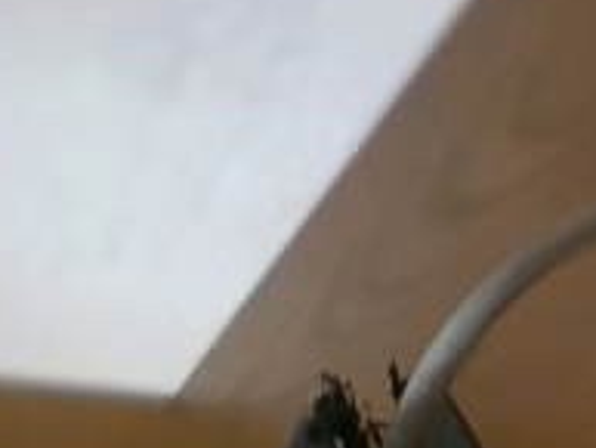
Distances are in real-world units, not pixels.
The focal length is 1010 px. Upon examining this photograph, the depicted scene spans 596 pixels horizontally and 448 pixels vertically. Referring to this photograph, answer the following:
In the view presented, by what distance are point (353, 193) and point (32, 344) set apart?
0.494 metres

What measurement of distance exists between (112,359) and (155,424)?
13.3 cm

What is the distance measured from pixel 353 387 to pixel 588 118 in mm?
278

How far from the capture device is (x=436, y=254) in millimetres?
542

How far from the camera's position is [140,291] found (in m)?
0.923

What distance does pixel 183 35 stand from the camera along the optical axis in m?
0.588

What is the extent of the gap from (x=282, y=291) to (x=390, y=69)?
0.266 m

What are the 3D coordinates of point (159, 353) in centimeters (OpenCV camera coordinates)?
(-14.2, 13.1, 106.8)

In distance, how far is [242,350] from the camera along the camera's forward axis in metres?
0.914

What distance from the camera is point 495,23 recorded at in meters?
0.511

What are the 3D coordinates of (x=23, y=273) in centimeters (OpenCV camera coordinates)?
(-23.7, 4.1, 89.5)

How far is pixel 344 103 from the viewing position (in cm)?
64.7

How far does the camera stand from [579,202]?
0.411m

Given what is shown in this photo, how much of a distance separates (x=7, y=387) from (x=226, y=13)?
2.303 feet

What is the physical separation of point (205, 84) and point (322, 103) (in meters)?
0.077

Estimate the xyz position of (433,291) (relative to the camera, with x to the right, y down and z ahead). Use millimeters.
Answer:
(73, 35, 541)

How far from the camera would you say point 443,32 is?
0.573 meters

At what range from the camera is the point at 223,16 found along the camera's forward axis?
0.572m
